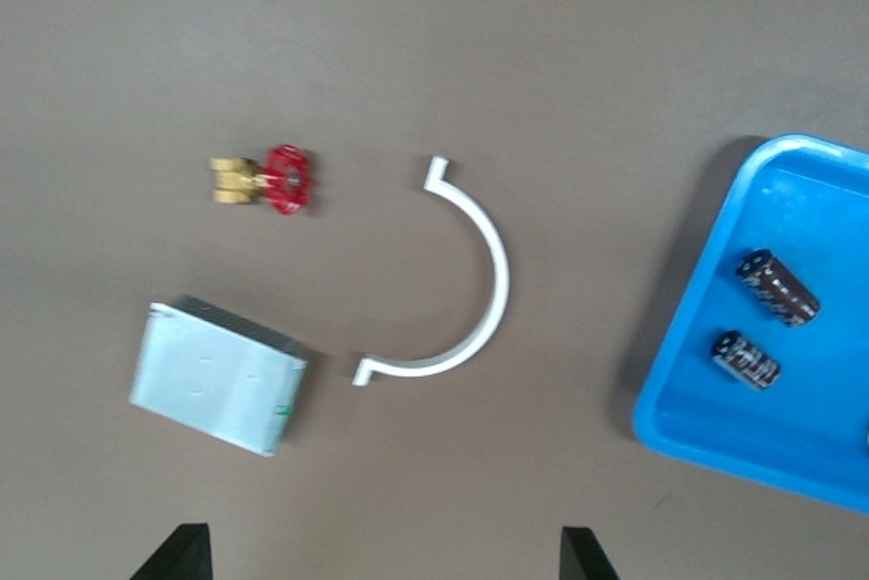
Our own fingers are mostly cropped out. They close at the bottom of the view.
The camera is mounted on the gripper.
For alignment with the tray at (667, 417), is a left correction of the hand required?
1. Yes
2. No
2
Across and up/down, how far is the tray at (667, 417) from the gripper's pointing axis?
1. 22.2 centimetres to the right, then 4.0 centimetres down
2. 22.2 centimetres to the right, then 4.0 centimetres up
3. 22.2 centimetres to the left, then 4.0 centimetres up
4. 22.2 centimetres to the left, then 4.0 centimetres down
1
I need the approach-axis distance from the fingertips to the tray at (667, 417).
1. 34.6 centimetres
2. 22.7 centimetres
1
